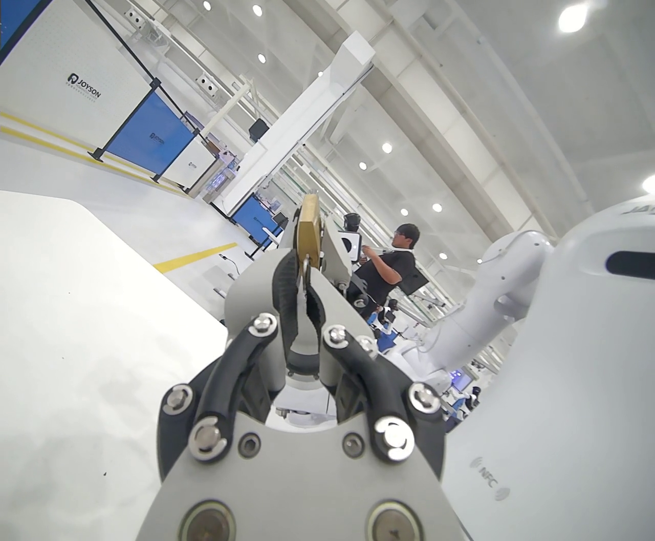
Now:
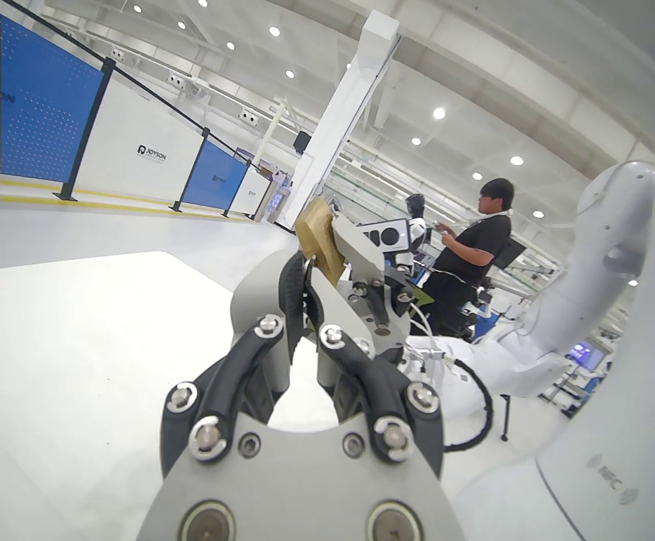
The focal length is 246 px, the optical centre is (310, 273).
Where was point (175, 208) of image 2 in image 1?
[95, 155]
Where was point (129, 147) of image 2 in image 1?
[59, 72]
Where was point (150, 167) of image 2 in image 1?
[77, 101]
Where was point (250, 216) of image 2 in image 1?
[185, 189]
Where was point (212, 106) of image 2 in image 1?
[169, 58]
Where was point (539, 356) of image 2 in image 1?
[432, 371]
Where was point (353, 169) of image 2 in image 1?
[302, 173]
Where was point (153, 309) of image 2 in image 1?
[54, 265]
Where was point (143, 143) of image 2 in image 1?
[77, 72]
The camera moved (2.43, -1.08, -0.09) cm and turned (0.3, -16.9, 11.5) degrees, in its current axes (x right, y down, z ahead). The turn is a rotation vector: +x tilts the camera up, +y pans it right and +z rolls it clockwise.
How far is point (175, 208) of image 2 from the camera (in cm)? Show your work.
In image 1: (95, 155)
Lens distortion: too large to triangulate
Depth by eye ~ 324.2 cm
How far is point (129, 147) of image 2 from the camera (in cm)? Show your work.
In image 1: (59, 72)
Lens distortion: too large to triangulate
Depth by eye ~ 226.1 cm
